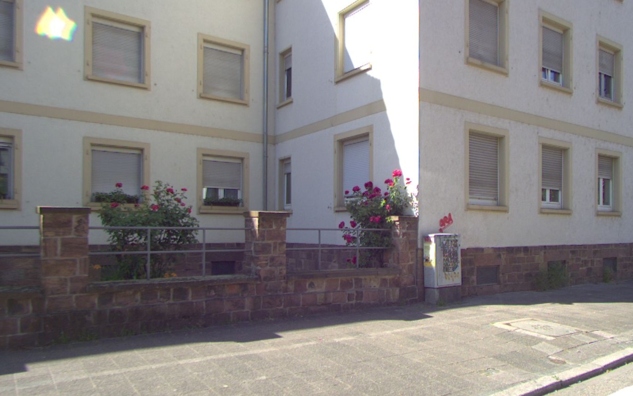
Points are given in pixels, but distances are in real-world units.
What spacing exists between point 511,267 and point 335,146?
4.89 meters

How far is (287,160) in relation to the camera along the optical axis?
46.9 feet

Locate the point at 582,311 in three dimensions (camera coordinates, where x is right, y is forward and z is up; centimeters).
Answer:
(481, 859, -197)

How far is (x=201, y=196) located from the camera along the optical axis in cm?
1331

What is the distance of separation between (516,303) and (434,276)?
1.76 meters

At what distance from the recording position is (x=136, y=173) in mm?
12633

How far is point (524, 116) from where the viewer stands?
11.4 meters

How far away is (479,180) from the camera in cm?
1067

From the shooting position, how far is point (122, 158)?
41.0 feet

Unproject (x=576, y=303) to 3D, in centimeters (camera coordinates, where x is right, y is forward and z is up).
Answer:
(520, 952, -203)

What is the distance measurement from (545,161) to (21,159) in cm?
1227

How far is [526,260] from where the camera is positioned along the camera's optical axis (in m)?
11.2

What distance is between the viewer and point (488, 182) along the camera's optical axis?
10835 mm

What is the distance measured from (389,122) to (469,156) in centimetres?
182

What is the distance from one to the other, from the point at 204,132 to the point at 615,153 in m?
11.5

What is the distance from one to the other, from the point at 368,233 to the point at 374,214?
1.25 feet

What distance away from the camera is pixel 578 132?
42.1ft

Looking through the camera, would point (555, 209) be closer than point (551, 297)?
No

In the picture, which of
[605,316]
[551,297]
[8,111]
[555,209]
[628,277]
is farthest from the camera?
[628,277]

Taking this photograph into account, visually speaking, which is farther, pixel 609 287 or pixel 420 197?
pixel 609 287

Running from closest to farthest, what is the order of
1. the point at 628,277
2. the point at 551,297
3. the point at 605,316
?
the point at 605,316
the point at 551,297
the point at 628,277

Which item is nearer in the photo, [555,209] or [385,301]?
[385,301]

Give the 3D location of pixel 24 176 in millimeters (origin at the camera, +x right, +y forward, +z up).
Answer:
(-6460, 11206, 446)
